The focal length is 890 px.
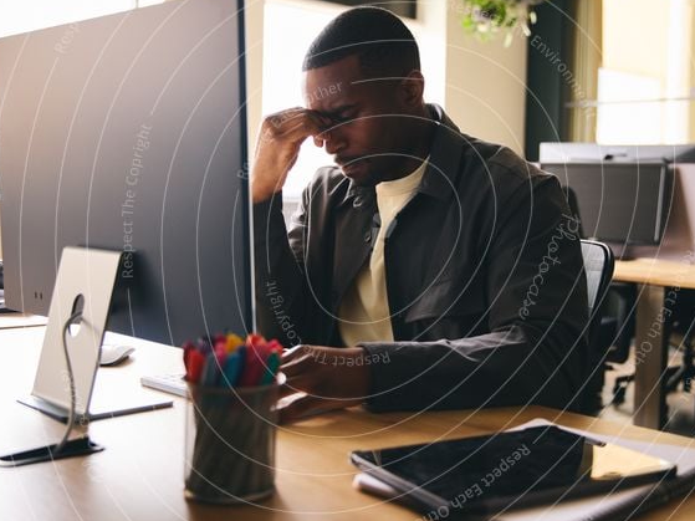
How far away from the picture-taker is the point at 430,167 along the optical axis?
1.52 meters

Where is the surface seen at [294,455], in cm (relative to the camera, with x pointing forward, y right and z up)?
(94, -6, -21)

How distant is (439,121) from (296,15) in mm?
4190

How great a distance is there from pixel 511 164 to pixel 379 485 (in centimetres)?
81

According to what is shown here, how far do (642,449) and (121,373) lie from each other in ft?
2.51

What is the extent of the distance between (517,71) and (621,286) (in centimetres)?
335

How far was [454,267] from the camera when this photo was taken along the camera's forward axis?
1.46 metres

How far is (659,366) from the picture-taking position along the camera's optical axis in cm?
319

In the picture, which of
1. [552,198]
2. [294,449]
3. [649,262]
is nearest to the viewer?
[294,449]

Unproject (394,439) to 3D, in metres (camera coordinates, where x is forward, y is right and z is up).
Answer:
(1.02, 0.05, -0.21)

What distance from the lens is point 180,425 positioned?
1.05 m

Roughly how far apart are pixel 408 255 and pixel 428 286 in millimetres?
74

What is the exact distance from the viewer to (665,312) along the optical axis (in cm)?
317

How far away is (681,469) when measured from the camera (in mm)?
852

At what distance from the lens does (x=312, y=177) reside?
181 cm

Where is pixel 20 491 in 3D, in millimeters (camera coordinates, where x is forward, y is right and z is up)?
(834, -304, -215)

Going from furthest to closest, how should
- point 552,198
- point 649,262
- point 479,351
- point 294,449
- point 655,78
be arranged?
1. point 655,78
2. point 649,262
3. point 552,198
4. point 479,351
5. point 294,449

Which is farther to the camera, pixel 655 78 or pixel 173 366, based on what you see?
pixel 655 78

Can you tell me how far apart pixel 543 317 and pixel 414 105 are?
47 cm

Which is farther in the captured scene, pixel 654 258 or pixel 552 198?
pixel 654 258

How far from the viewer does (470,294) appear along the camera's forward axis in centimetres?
145

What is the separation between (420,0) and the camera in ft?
20.1
